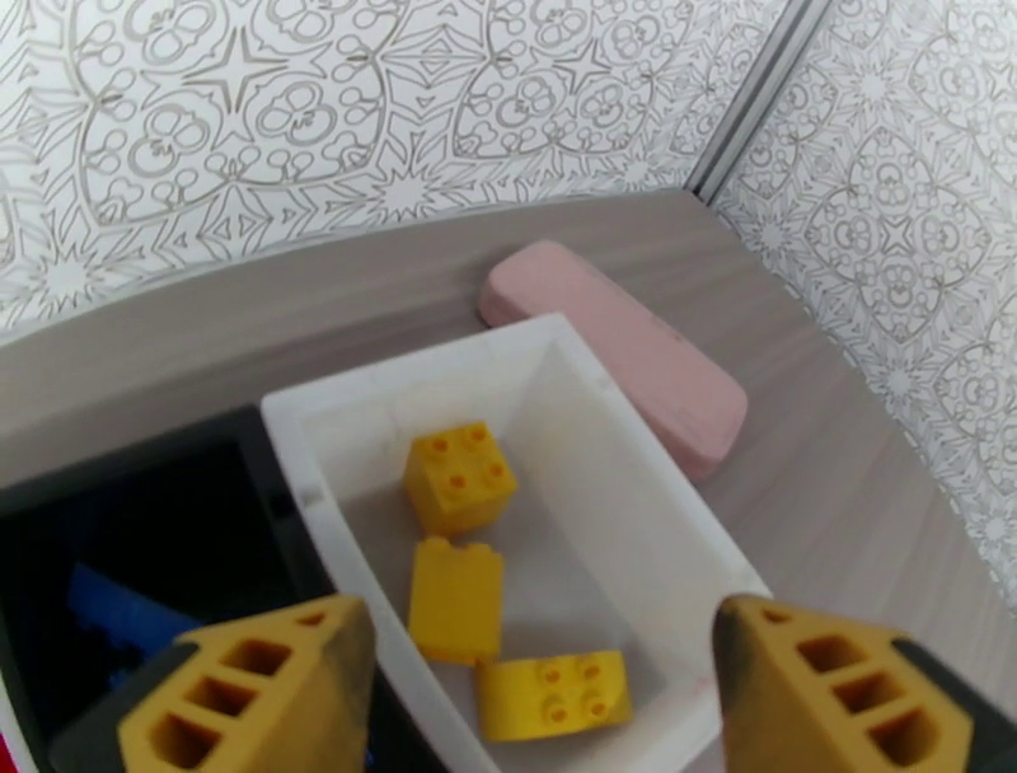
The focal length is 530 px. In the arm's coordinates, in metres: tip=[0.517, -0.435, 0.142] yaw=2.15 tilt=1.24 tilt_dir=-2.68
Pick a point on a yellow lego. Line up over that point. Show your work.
Yellow lego: pixel (570, 693)
Where the gripper would land: (437, 691)
Error right in the image ≈ 0.047 m
Error up in the image ≈ 0.000 m
Image right, in the arm's axes = (cos(yaw), sin(yaw)) = (cos(2.15), sin(2.15)) = (-0.547, 0.837)
Image up, in the arm's axes = (-sin(yaw), cos(yaw)) = (-0.837, -0.547)
Move = error right × image right + error up × image up = 0.047 × (-0.547, 0.837) + 0.000 × (-0.837, -0.547) = (-0.026, 0.039) m
Goal = tip + move = (0.517, -0.435) + (-0.026, 0.039) = (0.491, -0.396) m
Length of the move = √((-0.026)² + 0.039²) = 0.047 m
Lined up before the move (within 0.02 m)? 0.047 ≥ 0.02, so no
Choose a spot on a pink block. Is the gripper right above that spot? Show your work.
Pink block: pixel (693, 406)
Where the gripper would land: (437, 691)
Error right in the image ≈ 0.117 m
Error up in the image ≈ 0.147 m
Image right, in the arm's axes = (cos(yaw), sin(yaw)) = (cos(2.15), sin(2.15)) = (-0.547, 0.837)
Image up, in the arm's axes = (-sin(yaw), cos(yaw)) = (-0.837, -0.547)
Move = error right × image right + error up × image up = 0.117 × (-0.547, 0.837) + 0.147 × (-0.837, -0.547) = (-0.187, 0.018) m
Goal = tip + move = (0.517, -0.435) + (-0.187, 0.018) = (0.330, -0.417) m
Length of the move = √((-0.187)² + 0.018²) = 0.188 m
Lined up (within 0.02 m)? 0.188 ≥ 0.02, so no
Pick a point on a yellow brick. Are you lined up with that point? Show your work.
Yellow brick: pixel (453, 626)
Where the gripper would land: (437, 691)
Error right in the image ≈ -0.002 m
Error up in the image ≈ 0.021 m
Image right, in the arm's axes = (cos(yaw), sin(yaw)) = (cos(2.15), sin(2.15)) = (-0.547, 0.837)
Image up, in the arm's axes = (-sin(yaw), cos(yaw)) = (-0.837, -0.547)
Move = error right × image right + error up × image up = -0.002 × (-0.547, 0.837) + 0.021 × (-0.837, -0.547) = (-0.016, -0.013) m
Goal = tip + move = (0.517, -0.435) + (-0.016, -0.013) = (0.501, -0.448) m
Length of the move = √((-0.016)² + (-0.013)²) = 0.021 m
Lined up (within 0.02 m)? 0.021 ≥ 0.02, so no
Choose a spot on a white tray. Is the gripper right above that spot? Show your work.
White tray: pixel (619, 562)
Where the gripper would land: (437, 691)
Error right in the image ≈ 0.068 m
Error up in the image ≈ 0.057 m
Image right, in the arm's axes = (cos(yaw), sin(yaw)) = (cos(2.15), sin(2.15)) = (-0.547, 0.837)
Image up, in the arm's axes = (-sin(yaw), cos(yaw)) = (-0.837, -0.547)
Move = error right × image right + error up × image up = 0.068 × (-0.547, 0.837) + 0.057 × (-0.837, -0.547) = (-0.085, 0.026) m
Goal = tip + move = (0.517, -0.435) + (-0.085, 0.026) = (0.432, -0.409) m
Length of the move = √((-0.085)² + 0.026²) = 0.089 m
Lined up (within 0.02 m)? 0.089 ≥ 0.02, so no
